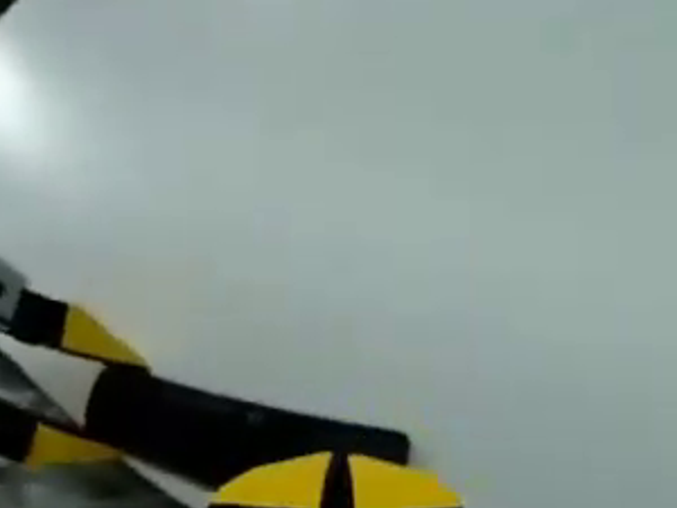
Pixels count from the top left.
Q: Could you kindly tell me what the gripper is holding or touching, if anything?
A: Apparently a long black object
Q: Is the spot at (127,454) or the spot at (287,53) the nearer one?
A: The spot at (127,454) is nearer the lens.
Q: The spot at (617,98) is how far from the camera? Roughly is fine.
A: About 20 centimeters.
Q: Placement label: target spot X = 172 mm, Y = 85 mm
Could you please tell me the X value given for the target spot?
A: 172 mm
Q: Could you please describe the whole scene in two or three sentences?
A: A plain, pale grey surface fills most of the view, with a bright glare at the upper left. In the lower left are yellow and black gripper parts beside a long, dark object with a rounded end. The image is somewhat blurry, and the rest of the surface looks empty.
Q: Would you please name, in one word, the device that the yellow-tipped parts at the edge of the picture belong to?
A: Gripper
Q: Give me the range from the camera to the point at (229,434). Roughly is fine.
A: Approximately 17 centimeters.
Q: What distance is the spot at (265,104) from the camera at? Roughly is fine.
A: I'd estimate 27 centimeters.
